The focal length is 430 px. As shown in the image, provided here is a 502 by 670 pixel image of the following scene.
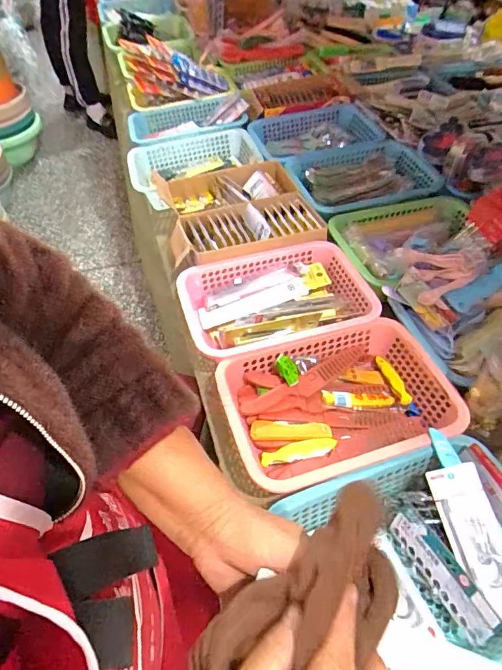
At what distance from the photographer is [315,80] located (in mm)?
1295

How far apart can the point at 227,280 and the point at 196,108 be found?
0.707 meters

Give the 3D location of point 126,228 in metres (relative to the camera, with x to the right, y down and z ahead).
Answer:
(-0.445, -0.380, 1.554)

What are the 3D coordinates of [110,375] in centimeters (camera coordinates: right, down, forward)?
(-10.0, 2.9, 30.9)

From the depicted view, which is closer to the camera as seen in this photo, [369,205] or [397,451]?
[397,451]

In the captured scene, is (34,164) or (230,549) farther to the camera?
(34,164)

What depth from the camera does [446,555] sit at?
48.2cm

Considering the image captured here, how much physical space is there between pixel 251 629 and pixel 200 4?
69.06 inches

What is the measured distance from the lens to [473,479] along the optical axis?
1.690 feet

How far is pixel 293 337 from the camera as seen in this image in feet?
2.166

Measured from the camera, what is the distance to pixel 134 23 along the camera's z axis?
153.0cm

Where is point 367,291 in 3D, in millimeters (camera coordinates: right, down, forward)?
(198, -75, 743)

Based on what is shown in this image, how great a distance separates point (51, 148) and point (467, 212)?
1917 mm

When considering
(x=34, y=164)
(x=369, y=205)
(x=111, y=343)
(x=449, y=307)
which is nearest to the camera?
(x=111, y=343)

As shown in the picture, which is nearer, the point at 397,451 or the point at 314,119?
the point at 397,451

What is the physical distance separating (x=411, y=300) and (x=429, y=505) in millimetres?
328

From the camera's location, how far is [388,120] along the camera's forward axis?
110.7 cm

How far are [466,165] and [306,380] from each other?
608 mm

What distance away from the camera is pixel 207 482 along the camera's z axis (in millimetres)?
313

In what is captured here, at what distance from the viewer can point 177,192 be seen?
973 millimetres

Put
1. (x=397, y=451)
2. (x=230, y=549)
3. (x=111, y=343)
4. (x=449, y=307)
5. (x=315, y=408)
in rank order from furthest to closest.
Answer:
(x=449, y=307) → (x=315, y=408) → (x=397, y=451) → (x=111, y=343) → (x=230, y=549)

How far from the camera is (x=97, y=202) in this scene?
1.694 m

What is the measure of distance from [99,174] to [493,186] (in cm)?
157.5
